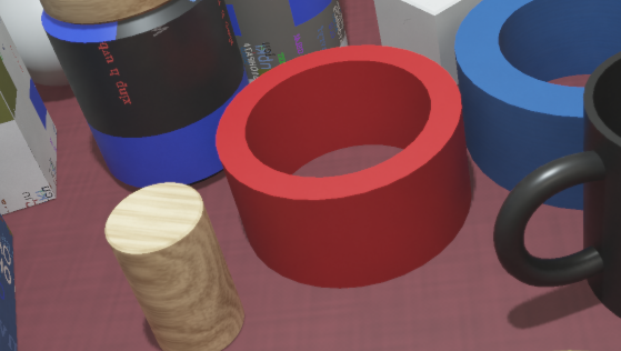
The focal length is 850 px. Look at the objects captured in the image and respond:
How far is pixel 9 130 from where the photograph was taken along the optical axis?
0.39 metres

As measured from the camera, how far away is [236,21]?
413 mm

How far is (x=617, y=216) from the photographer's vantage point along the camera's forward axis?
0.27m

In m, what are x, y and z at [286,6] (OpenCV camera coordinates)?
(-0.012, -0.081, 0.406)

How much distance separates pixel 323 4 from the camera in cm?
42.0

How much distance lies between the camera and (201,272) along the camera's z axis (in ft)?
0.99

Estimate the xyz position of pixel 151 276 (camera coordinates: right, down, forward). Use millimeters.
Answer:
(-54, 34, 294)

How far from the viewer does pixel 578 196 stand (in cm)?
33.7

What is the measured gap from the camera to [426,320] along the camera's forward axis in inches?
12.45

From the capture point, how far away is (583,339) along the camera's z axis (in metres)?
0.30

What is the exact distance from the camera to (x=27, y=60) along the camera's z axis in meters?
0.46
